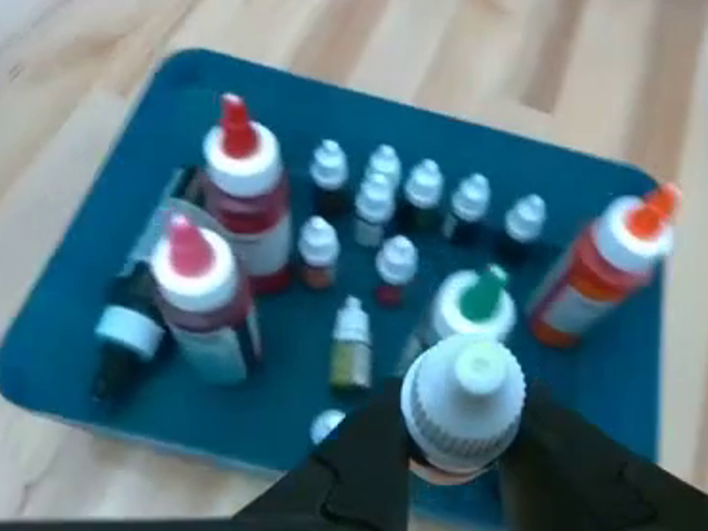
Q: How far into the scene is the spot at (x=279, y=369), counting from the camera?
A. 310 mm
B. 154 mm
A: A
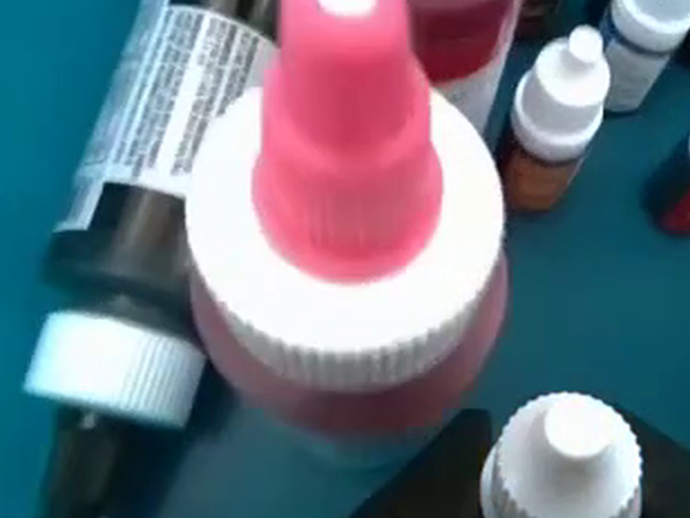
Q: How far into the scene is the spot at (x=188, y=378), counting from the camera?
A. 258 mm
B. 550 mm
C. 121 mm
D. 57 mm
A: C
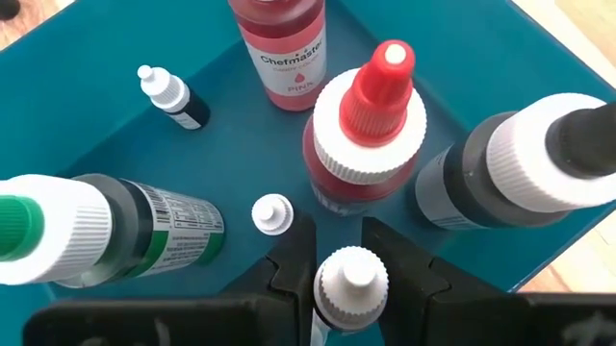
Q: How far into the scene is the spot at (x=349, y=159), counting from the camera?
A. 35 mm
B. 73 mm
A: B
